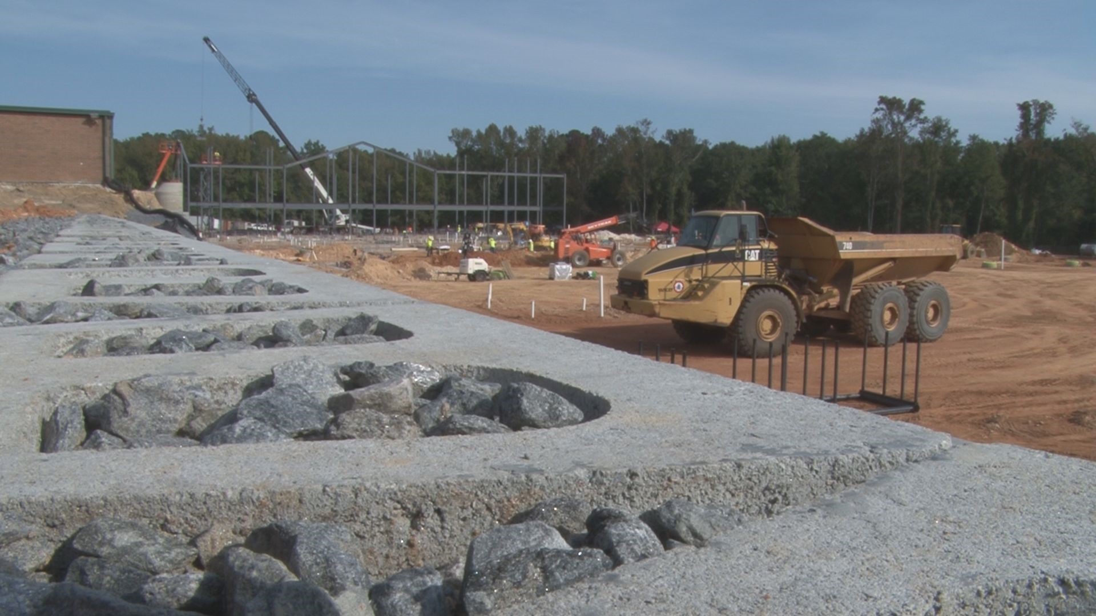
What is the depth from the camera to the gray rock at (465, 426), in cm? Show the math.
Edges: (428, 432), (511, 430)
Real span across the view ~ 35.2 cm
Span in the image = sqrt((511 - 428)**2 + (432 - 430)**2) = 83 px
Focal length ~ 970 px
Distance = focal length * real span / span in the image = 970 * 35.2 / 83 = 411.4 cm
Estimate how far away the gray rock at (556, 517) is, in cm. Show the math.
Edges: (514, 515), (584, 542)
Real span across the view ~ 22.4 cm
Span in the image = sqrt((584 - 514)**2 + (542 - 515)**2) = 75 px
Distance = focal length * real span / span in the image = 970 * 22.4 / 75 = 289.7 cm
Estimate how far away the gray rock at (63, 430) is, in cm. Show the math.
Edges: (63, 403), (63, 451)
Real span across the view ~ 21.0 cm
Span in the image = 451 - 403 = 48 px
Distance = focal length * real span / span in the image = 970 * 21.0 / 48 = 424.4 cm
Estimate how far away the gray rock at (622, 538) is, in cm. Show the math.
Edges: (589, 542), (661, 543)
Real span across the view ~ 19.7 cm
Span in the image = sqrt((661 - 589)**2 + (543 - 542)**2) = 72 px
Distance = focal length * real span / span in the image = 970 * 19.7 / 72 = 265.4 cm
